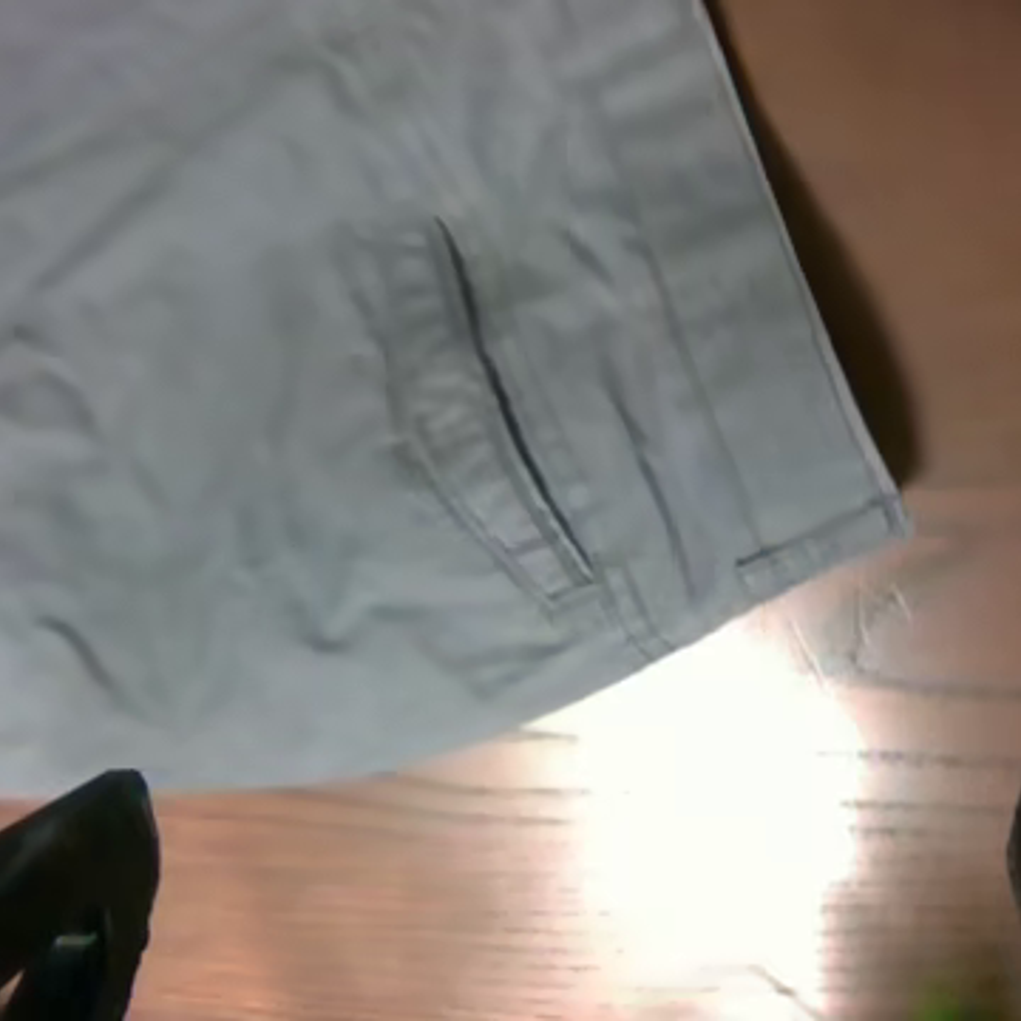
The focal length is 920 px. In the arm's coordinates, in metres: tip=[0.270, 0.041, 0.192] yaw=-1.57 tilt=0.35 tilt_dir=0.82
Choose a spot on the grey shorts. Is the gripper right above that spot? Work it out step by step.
Grey shorts: at (265, 406)
Where the gripper would land: (735, 516)
Error right in the picture ≈ -0.170 m
Error up in the picture ≈ 0.023 m
Picture right, in the arm's axes = (cos(yaw), sin(yaw)) = (cos(-1.57), sin(-1.57)) = (0.001, -1.000)
Picture up, in the arm's axes = (-sin(yaw), cos(yaw)) = (1.000, 0.001)
Move = error right × picture right + error up × picture up = -0.170 × (0.001, -1.000) + 0.023 × (1.000, 0.001) = (0.023, 0.170) m
New position = tip + move = (0.270, 0.041) + (0.023, 0.170) = (0.293, 0.211) m
Length of the move = √(0.023² + 0.170²) = 0.172 m
Lined up (within 0.02 m)? 0.172 ≥ 0.02, so no
